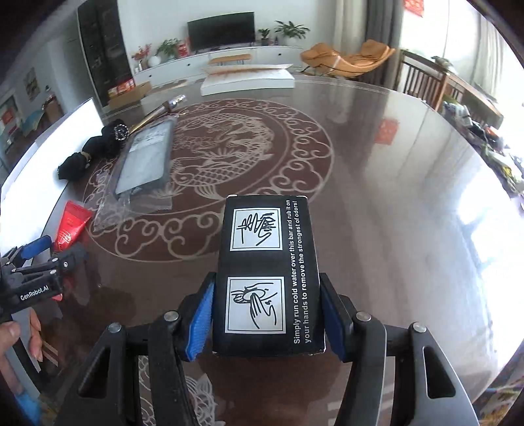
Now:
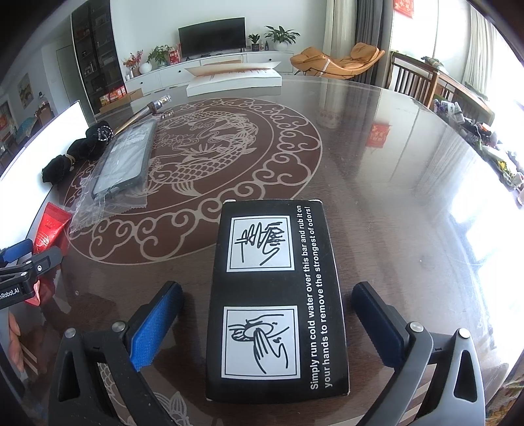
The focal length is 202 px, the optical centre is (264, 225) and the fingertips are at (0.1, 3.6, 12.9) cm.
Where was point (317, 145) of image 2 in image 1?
[328, 152]
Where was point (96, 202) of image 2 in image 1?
[121, 202]
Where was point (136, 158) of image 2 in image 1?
[157, 160]
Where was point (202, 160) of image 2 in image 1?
[222, 164]
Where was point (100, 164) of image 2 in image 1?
[119, 163]
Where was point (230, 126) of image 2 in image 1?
[247, 131]
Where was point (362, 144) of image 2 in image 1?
[370, 149]
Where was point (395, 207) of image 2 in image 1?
[401, 209]
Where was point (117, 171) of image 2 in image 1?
[139, 172]
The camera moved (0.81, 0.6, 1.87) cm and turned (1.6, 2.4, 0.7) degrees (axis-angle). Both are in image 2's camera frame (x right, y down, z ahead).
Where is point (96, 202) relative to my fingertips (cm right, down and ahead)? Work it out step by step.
In image 1: (121, 202)
Lens distortion: too large to triangulate
Depth by eye ≈ 15.8 cm
Right of the camera ≈ -17.8 cm
Down from the camera ≈ -2.5 cm
From the fingertips = (right, down, depth) - fingertips = (-17.8, -2.5, 15.8) - (0.1, 3.6, 12.9) = (-17.9, -6.1, 2.9) cm
Would closing now pinch that exact spot? no
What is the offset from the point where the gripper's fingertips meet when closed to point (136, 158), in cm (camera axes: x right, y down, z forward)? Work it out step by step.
In image 1: (157, 160)
Lens distortion: too large to triangulate
Depth by eye ≈ 19.1 cm
Right of the camera ≈ -14.9 cm
Down from the camera ≈ -7.8 cm
From the fingertips = (right, down, depth) - fingertips = (-14.9, -7.8, 19.1) - (0.1, 3.6, 12.9) = (-15.0, -11.4, 6.2) cm
Would closing now pinch that exact spot? no
